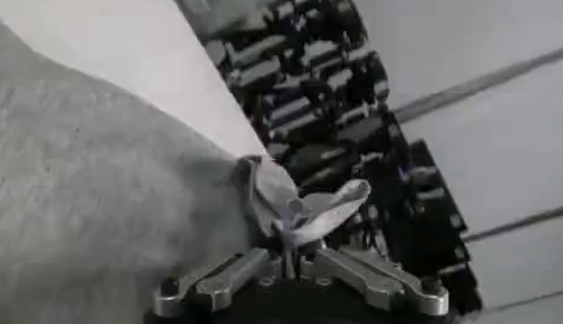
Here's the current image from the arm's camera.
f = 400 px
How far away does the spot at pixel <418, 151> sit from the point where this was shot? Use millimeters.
around 2052 mm
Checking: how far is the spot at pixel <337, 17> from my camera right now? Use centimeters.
around 106.4 cm
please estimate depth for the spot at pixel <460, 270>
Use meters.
around 1.976 m
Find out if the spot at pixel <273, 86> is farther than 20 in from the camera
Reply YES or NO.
YES
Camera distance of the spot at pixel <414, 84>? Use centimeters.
around 184.4 cm
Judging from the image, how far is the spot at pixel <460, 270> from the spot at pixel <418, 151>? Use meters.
around 0.614 m
